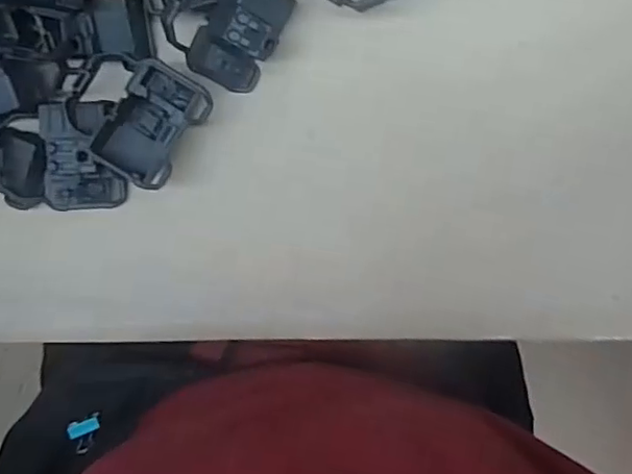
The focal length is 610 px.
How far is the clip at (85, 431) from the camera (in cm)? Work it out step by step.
Edge pixels: (84, 417), (84, 454)
Real size ≈ 2.5 cm
Size in the image = 454 − 417 = 37 px
Distance = focal length × real size ÷ size in the image = 610 × 2.5 ÷ 37 = 41.2 cm
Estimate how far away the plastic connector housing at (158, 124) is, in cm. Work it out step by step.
Edge pixels: (183, 73), (123, 173)
Real size ≈ 7.2 cm
Size in the image = √((183 − 123)² + (173 − 73)²) = 117 px
Distance = focal length × real size ÷ size in the image = 610 × 7.2 ÷ 117 = 37.5 cm
